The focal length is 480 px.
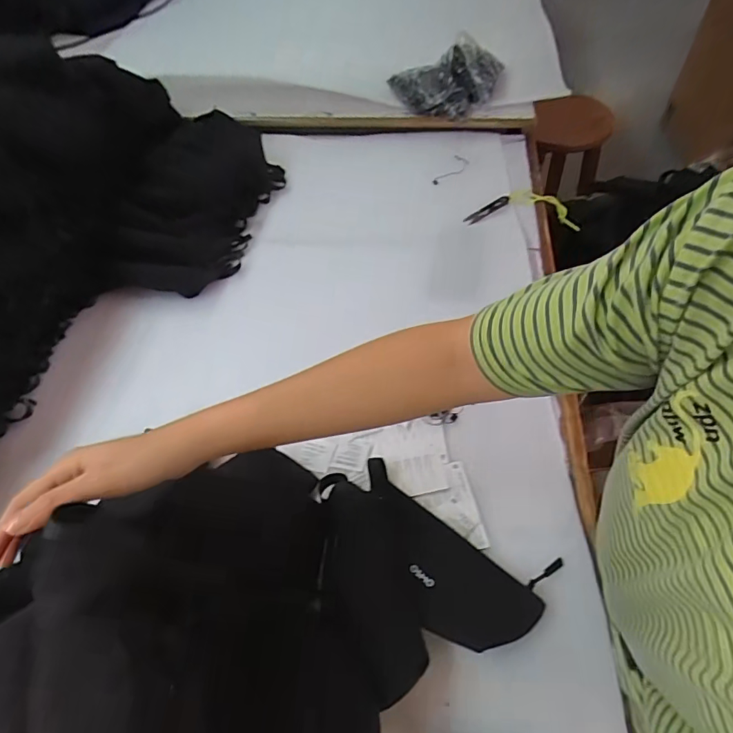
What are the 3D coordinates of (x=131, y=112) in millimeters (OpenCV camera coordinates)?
(-380, -411, 781)

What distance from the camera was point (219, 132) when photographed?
2.911ft

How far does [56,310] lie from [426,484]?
0.587 m

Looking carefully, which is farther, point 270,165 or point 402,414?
point 270,165

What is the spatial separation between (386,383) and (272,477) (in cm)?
23.1

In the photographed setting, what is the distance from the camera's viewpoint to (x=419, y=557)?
1.585 feet

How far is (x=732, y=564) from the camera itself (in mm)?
234

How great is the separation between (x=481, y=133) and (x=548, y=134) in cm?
23.4

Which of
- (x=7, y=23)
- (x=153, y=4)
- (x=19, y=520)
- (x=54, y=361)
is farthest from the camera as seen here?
(x=153, y=4)

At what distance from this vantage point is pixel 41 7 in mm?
1174

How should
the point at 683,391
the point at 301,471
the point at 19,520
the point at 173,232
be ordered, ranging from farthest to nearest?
the point at 173,232, the point at 301,471, the point at 19,520, the point at 683,391

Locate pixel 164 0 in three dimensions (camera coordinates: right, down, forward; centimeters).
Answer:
(-60.3, -109.4, 144.4)

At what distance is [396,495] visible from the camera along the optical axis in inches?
21.00

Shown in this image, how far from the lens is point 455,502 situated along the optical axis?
534 mm

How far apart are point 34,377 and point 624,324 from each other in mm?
728

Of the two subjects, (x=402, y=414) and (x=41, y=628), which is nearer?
(x=41, y=628)

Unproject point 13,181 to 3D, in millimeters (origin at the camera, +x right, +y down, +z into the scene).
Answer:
(-450, -236, 616)

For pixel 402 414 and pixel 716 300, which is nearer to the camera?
pixel 716 300

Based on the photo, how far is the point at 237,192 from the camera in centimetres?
85.3

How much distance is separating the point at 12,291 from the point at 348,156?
26.57 inches

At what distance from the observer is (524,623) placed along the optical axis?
0.436 metres

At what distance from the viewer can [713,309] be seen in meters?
0.227

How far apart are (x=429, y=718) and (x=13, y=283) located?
0.718 m
